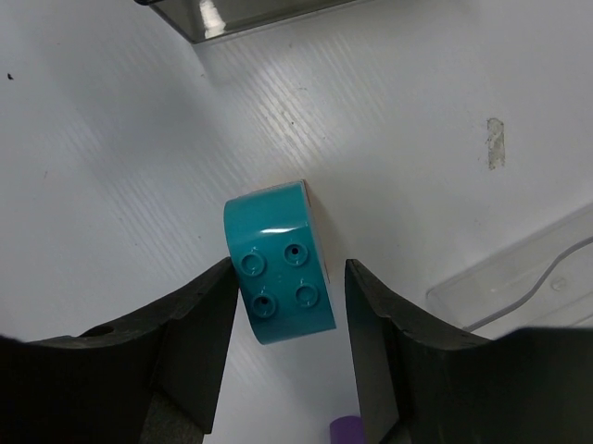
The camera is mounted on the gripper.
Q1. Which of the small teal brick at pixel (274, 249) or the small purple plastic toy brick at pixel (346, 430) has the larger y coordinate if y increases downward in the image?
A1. The small purple plastic toy brick.

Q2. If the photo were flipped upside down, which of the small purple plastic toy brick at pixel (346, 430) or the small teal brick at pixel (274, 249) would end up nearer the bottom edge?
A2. The small teal brick.

